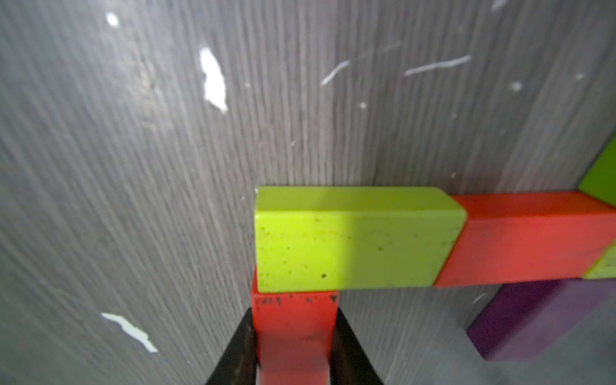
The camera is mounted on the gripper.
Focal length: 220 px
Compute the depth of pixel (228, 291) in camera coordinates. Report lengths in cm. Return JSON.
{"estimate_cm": 8.5}

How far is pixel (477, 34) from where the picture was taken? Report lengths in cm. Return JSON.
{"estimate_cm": 5.3}

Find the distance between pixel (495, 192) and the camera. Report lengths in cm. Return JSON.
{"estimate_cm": 7.6}

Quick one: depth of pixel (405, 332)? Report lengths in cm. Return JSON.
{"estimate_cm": 11.3}

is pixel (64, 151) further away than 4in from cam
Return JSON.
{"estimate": false}

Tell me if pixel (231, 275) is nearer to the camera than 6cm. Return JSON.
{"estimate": false}

